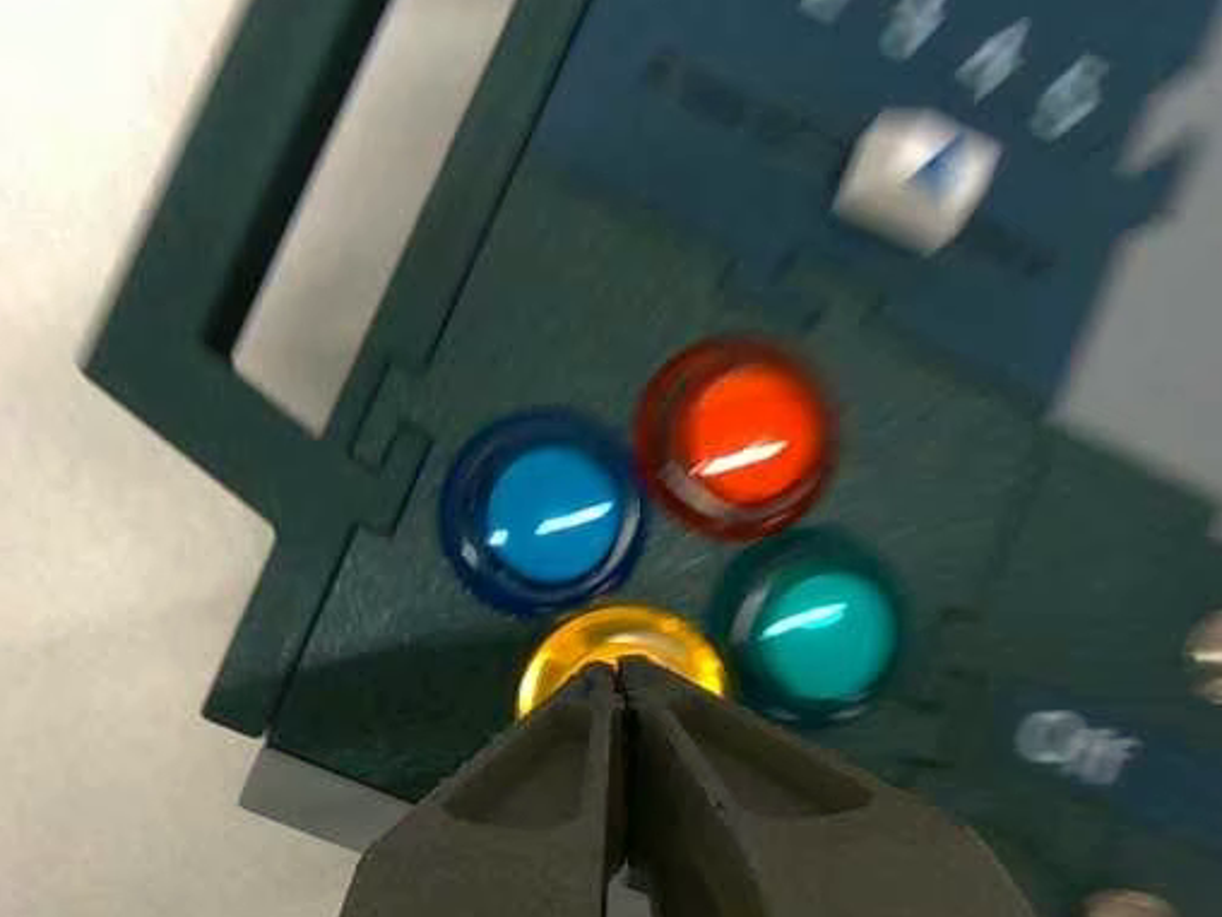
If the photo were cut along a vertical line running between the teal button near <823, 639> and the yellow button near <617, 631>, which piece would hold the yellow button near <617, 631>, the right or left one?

left

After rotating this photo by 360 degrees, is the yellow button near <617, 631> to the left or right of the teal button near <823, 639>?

left

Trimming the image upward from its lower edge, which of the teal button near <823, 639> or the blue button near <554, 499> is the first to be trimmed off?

the teal button

